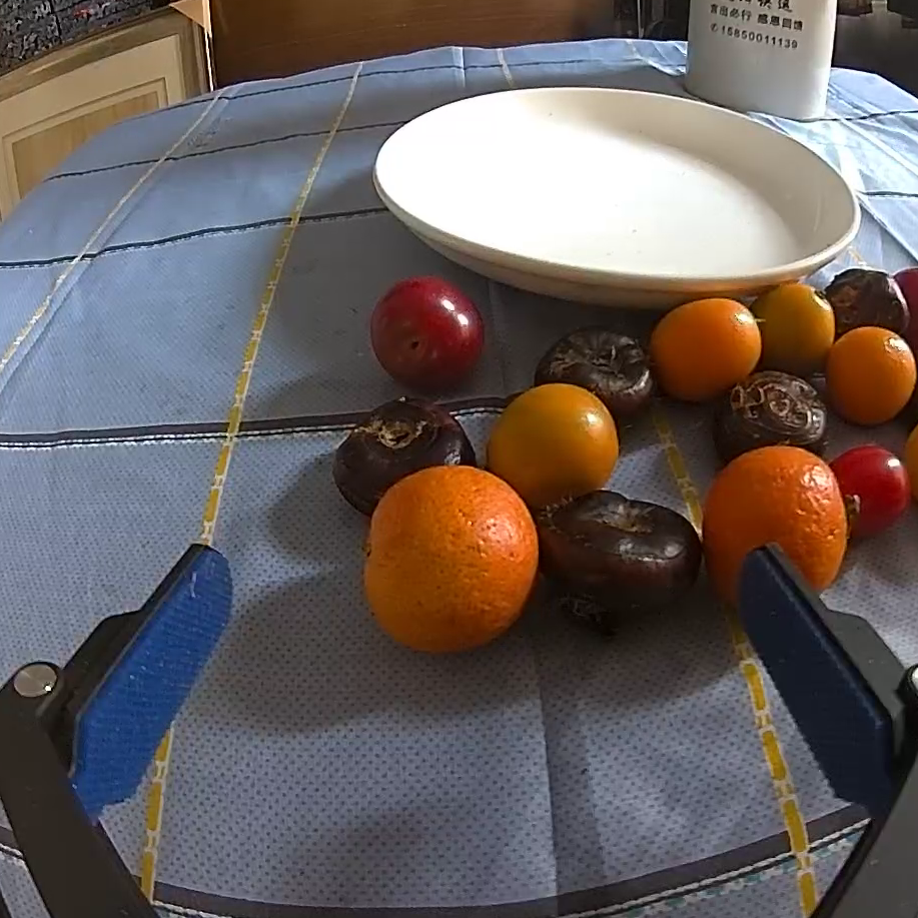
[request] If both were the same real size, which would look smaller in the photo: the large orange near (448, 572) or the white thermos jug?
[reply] The white thermos jug
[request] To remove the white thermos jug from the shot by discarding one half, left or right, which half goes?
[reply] Right
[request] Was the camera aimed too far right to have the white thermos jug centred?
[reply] No
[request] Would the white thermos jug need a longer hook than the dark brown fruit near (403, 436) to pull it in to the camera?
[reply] Yes
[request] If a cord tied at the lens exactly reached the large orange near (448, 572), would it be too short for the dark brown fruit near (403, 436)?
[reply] Yes
